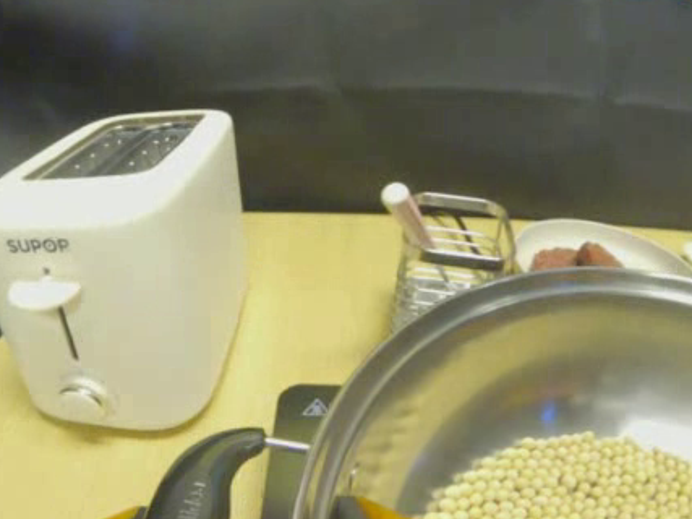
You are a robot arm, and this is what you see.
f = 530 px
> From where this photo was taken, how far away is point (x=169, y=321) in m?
0.270
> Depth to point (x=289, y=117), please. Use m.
0.562
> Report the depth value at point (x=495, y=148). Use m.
0.587
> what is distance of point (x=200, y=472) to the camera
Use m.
0.128
